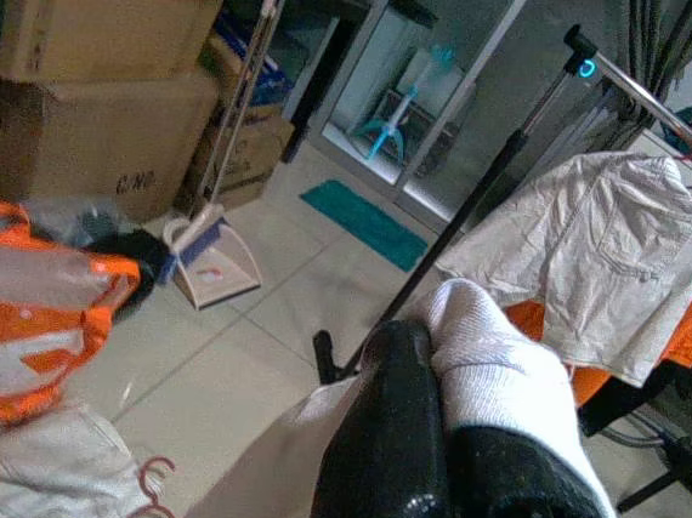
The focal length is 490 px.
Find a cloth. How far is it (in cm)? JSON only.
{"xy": [605, 242], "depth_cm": 102.0}
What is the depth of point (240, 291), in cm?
126.8
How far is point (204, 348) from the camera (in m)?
1.080
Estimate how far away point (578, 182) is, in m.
1.045
